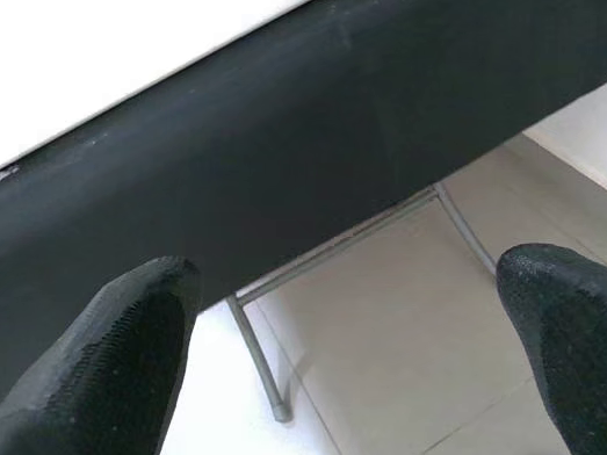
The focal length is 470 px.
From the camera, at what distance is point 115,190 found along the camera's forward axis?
247mm

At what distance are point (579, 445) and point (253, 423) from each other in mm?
890

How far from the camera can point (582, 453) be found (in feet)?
0.239

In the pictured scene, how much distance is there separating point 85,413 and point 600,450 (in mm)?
73

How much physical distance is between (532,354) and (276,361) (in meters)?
0.892

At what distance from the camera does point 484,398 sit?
2.628 feet

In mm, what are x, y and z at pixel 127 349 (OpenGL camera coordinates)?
(-26, -18, -72)

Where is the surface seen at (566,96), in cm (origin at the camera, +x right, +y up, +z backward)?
(19.2, 9.5, -33.5)

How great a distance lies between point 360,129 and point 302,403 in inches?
28.09

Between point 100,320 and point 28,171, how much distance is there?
20.1 cm

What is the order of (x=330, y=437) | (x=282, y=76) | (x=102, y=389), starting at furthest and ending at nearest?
(x=330, y=437), (x=282, y=76), (x=102, y=389)

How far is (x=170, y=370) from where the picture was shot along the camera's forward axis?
8.4cm

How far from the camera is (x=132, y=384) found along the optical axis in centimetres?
7.2

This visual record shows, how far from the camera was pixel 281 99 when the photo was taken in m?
0.251

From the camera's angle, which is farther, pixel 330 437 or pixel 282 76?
pixel 330 437

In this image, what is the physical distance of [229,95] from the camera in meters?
0.242

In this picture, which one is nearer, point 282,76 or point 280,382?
point 282,76

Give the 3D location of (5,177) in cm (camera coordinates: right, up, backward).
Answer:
(-14.9, 2.5, -23.9)

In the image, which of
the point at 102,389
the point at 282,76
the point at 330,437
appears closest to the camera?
the point at 102,389

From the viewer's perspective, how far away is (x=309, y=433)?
85.2 cm

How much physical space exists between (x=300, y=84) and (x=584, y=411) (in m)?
0.212

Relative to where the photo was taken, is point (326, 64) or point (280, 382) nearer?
point (326, 64)

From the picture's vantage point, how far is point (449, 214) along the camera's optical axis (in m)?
0.893
